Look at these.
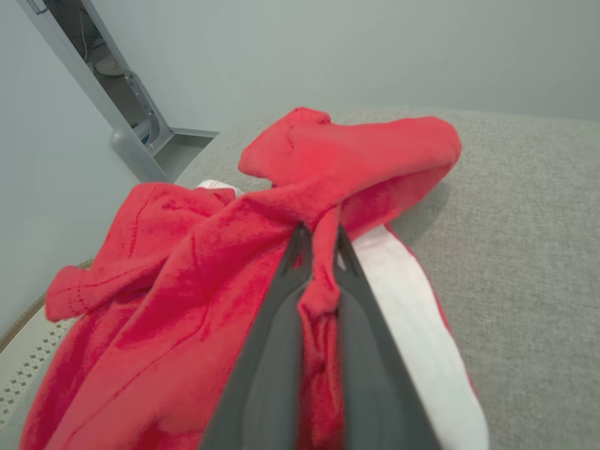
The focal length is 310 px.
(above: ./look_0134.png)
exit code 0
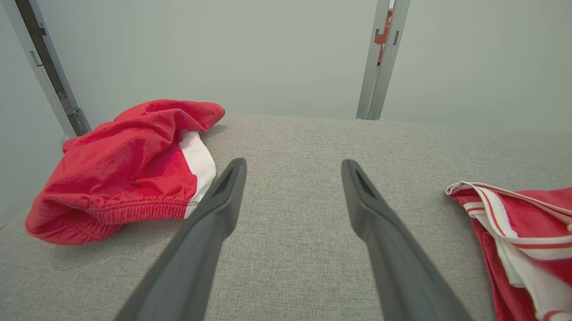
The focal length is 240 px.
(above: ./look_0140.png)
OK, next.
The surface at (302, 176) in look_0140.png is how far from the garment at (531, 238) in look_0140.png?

20.6 cm

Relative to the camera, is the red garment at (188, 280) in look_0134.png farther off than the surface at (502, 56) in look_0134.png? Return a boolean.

False

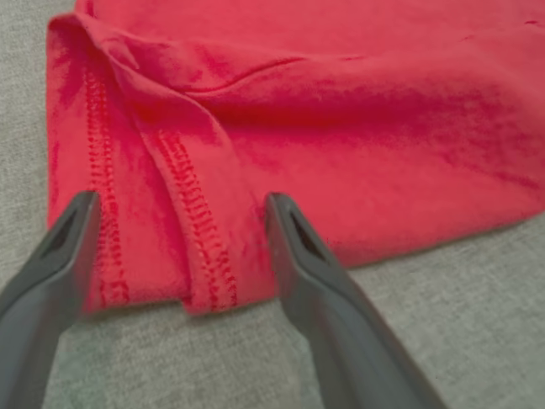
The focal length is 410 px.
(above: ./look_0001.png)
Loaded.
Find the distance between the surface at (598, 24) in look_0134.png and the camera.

34.5 cm

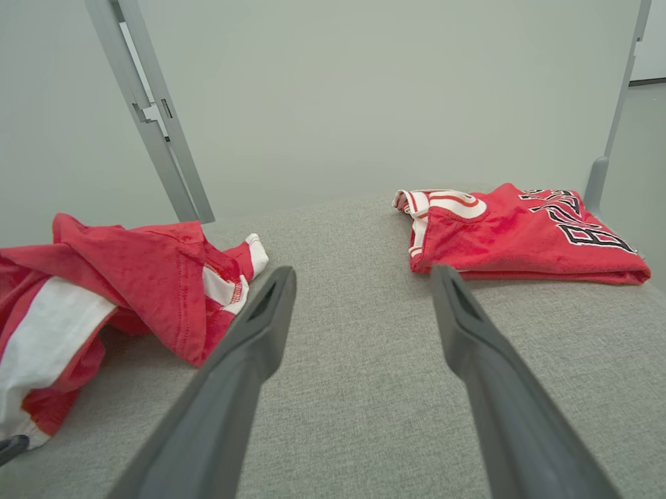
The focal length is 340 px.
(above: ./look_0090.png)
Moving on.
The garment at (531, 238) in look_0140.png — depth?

17.0 cm

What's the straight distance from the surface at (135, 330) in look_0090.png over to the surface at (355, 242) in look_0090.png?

21.3 cm

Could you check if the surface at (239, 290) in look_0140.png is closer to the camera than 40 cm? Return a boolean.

True

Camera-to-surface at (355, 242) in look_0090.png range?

36.7 cm

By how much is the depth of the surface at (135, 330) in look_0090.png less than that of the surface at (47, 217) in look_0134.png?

18.1 cm

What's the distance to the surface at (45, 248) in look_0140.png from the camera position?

21.2 cm

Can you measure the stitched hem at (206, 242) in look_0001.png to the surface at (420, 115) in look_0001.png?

7.8 cm

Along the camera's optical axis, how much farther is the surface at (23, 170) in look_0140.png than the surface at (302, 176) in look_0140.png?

22.3 cm

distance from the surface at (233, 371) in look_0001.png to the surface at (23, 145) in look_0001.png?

9.6 cm

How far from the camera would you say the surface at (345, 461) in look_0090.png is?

18.7 cm

